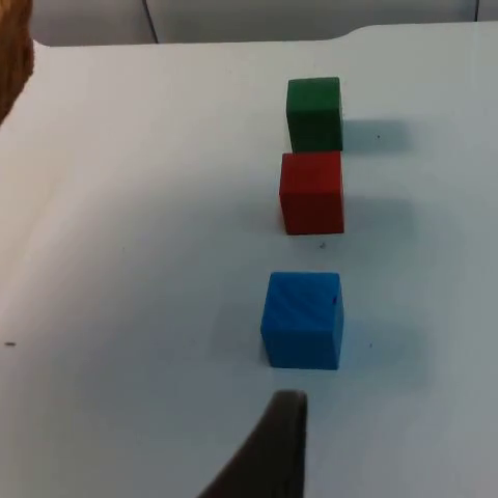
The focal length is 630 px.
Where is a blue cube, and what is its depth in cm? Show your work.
Position in the image: (303, 313)
Endpoints: (301, 367), (302, 273)
Span in pixels = sqrt((302 - 301)**2 + (367 - 273)**2) = 94 px
Actual span ~ 6.7 cm
Depth = focal length * actual span / span in pixels = 630 * 6.7 / 94 = 44.9 cm
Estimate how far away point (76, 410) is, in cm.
44.1
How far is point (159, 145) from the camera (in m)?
0.63
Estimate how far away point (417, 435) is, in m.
0.41
